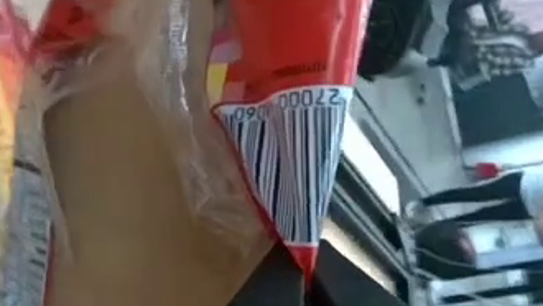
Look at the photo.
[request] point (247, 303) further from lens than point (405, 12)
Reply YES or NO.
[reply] NO.
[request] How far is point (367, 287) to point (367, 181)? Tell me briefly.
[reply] Somewhere around 23.0 inches.
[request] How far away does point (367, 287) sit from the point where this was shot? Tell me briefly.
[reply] Roughly 3.2 inches.
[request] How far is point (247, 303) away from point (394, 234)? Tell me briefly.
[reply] Roughly 25.3 inches.
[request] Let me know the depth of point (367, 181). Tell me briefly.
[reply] 25.9 inches.
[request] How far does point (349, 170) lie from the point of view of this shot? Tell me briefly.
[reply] 23.8 inches from the camera.
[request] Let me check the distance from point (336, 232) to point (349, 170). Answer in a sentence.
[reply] That's roughly 2.9 inches.
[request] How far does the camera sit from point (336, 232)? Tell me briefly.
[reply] About 22.8 inches from the camera.
